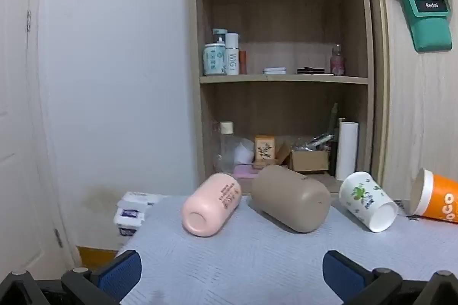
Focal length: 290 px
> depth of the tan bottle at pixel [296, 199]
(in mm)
The tan bottle at pixel [296, 199] has a depth from the camera of 363mm.
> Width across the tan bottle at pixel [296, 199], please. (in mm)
The tan bottle at pixel [296, 199] is approximately 71mm in width.
